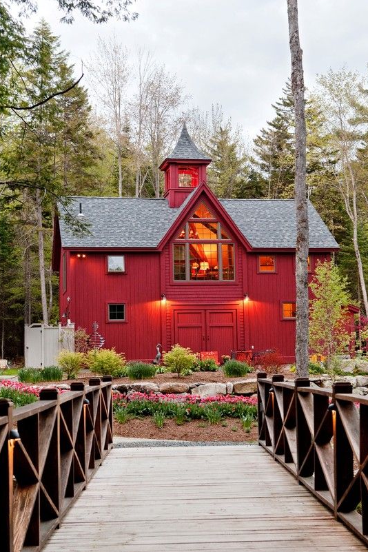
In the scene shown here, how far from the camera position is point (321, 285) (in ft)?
55.6

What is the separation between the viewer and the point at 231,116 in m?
36.0

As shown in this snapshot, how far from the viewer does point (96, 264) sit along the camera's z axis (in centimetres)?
2031

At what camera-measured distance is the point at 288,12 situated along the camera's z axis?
1243 centimetres

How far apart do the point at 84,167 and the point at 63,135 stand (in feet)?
8.89

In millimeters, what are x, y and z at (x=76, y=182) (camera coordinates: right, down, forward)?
(-5611, -4874, 30109)

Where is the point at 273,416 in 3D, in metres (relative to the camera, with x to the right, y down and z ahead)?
(1.07, 1.68, 6.84)

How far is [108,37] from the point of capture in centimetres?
2801

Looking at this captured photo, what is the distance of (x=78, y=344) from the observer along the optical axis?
1775cm

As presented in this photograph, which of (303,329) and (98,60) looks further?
(98,60)

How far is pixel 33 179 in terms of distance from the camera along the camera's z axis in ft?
29.4

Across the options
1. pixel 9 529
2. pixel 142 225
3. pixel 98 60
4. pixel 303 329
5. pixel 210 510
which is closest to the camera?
pixel 9 529

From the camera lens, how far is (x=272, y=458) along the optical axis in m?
6.56

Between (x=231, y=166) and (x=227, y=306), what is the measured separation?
1657 centimetres

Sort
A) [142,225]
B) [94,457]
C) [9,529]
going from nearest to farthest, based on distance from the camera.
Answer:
1. [9,529]
2. [94,457]
3. [142,225]

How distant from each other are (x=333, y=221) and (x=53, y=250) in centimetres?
1653

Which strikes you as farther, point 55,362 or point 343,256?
point 343,256

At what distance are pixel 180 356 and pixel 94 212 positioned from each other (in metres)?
9.23

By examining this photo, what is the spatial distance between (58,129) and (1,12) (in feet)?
6.39

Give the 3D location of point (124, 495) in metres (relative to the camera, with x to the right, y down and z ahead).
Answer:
(-0.53, 1.94, 5.06)

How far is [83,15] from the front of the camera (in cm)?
677

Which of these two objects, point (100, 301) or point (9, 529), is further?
point (100, 301)

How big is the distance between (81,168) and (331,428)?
27.1 metres
